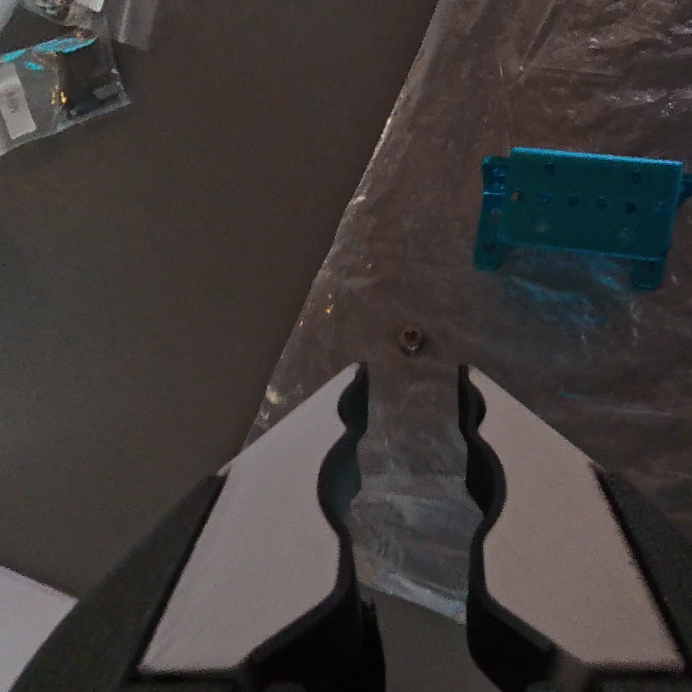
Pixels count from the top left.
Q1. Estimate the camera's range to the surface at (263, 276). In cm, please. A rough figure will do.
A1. 18cm

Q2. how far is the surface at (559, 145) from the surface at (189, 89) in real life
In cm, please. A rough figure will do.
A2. 14cm

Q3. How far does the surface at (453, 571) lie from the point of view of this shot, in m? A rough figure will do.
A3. 0.14m

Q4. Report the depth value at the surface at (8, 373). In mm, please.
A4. 200mm

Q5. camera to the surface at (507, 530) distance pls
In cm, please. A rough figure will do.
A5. 8cm

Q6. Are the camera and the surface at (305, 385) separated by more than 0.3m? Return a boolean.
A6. False

